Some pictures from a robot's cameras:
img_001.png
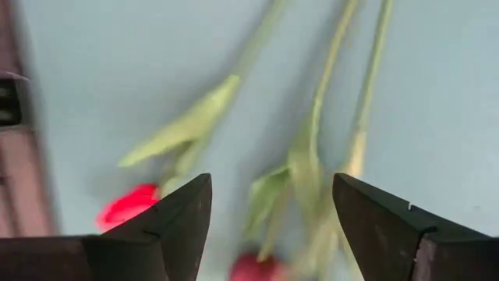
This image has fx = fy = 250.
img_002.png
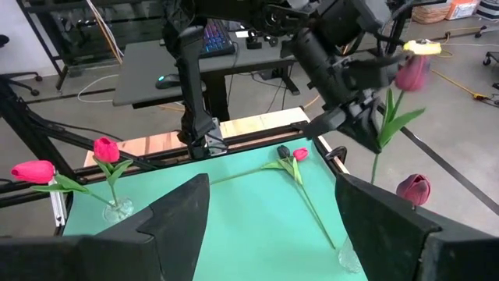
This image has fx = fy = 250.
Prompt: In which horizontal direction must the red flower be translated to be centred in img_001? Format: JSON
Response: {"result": "right"}

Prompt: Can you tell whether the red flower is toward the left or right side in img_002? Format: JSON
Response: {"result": "left"}

